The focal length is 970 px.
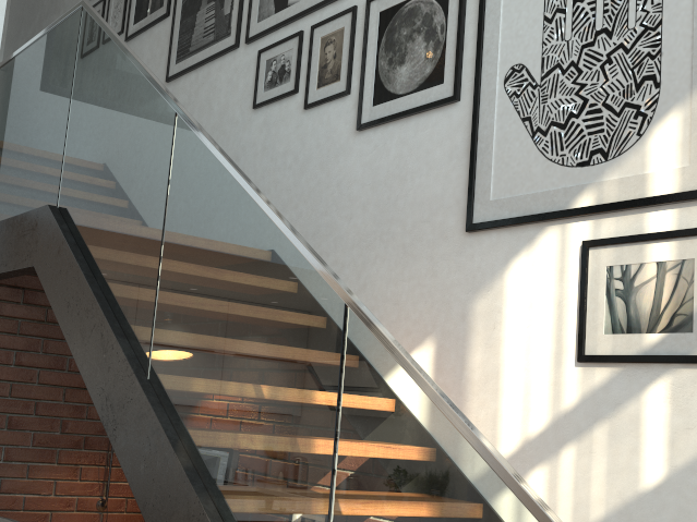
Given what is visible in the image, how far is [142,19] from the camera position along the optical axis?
6.60 m

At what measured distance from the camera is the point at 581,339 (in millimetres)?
3263

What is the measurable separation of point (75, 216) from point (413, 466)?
90.7 inches

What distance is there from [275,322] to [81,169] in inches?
67.3

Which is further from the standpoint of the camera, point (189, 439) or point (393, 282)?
point (393, 282)

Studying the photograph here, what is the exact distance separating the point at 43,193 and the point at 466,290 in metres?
1.97

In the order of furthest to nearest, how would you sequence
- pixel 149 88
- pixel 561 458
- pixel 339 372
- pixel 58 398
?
1. pixel 58 398
2. pixel 149 88
3. pixel 561 458
4. pixel 339 372

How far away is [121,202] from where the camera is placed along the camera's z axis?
3598mm

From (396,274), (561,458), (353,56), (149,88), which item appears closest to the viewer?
(561,458)

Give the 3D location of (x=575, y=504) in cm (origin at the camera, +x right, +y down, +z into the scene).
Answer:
(73, 79, 320)

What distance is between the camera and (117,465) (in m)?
5.32

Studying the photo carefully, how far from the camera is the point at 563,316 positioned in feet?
11.0

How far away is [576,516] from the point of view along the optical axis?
3191 millimetres

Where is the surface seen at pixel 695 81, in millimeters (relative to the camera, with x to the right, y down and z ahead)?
(1067, -556, 3090)

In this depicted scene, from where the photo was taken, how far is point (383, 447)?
7.29 feet

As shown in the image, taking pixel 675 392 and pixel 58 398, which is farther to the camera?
pixel 58 398

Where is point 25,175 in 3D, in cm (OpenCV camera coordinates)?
(-155, -41, 454)

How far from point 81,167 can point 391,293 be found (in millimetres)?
1404

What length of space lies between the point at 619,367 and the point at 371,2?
7.14 ft

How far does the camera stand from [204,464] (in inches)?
111

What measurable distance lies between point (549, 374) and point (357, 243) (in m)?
1.24

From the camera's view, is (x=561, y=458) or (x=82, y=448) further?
(x=82, y=448)

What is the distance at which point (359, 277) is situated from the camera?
168 inches
